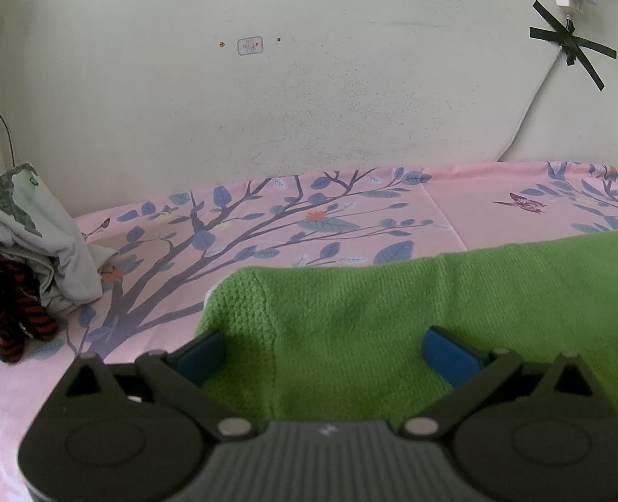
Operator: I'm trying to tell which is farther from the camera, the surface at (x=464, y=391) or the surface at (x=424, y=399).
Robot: the surface at (x=424, y=399)
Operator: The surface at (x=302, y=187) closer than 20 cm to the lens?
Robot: no
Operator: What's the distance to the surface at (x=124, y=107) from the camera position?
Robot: 40.1 cm
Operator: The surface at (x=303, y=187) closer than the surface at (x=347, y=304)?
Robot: no
